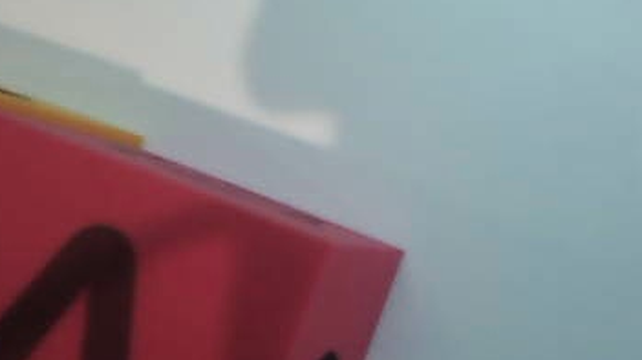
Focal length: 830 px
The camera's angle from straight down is 15°.
